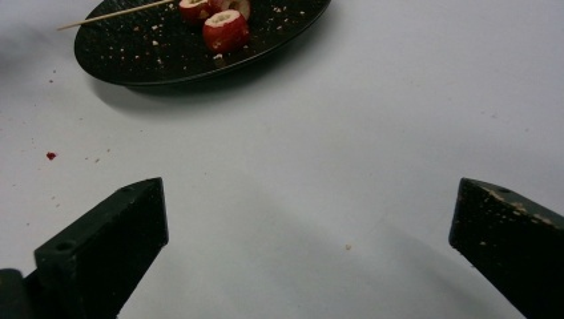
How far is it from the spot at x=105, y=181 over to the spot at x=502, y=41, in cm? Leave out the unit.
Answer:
25.5
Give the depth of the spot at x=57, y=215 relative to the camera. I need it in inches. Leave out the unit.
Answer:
6.0
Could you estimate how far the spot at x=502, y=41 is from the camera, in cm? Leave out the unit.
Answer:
18.1
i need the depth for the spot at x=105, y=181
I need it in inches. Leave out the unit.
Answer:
6.4
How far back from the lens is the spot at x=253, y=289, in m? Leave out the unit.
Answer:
0.116
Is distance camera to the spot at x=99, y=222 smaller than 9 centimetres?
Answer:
yes
